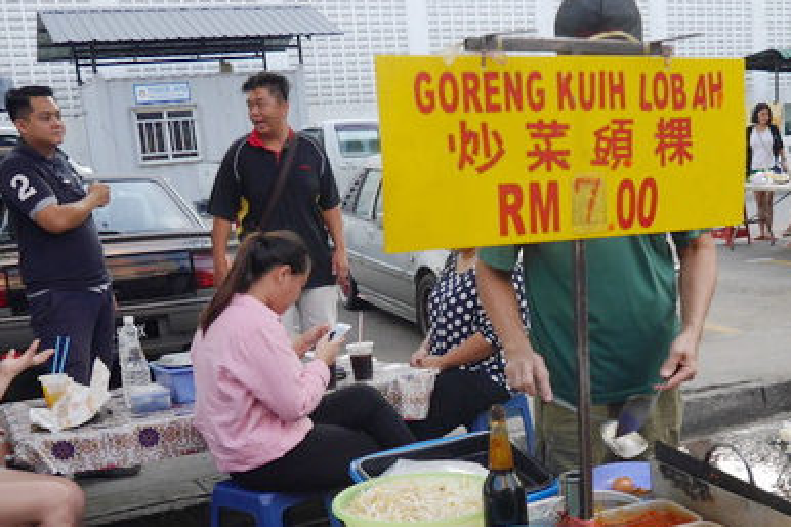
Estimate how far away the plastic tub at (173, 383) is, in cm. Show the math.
Endpoints: (153, 377), (193, 377)
Physical size ≈ 17.5 cm
Apparent size = 193 − 153 = 40 px
Focal length ≈ 970 px
Depth = focal length × physical size / apparent size = 970 × 17.5 / 40 = 424.4 cm
